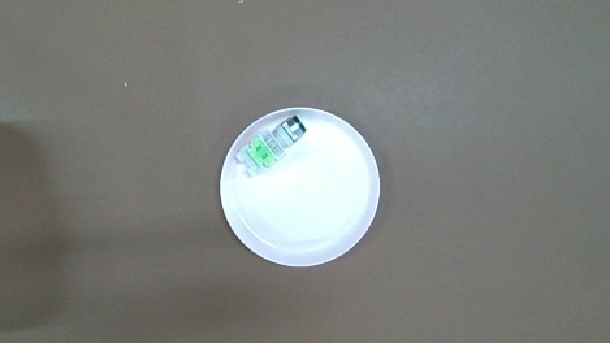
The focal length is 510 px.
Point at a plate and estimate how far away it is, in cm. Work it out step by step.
Pixel: (299, 213)
Edge pixels: (220, 187), (379, 187)
Size in the image = 379 - 220 = 159 px
True size ~ 18.5 cm
Distance = focal length * true size / size in the image = 510 * 18.5 / 159 = 59.3 cm
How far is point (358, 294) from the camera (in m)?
0.608
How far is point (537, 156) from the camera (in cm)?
58.6
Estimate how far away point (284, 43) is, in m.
0.585
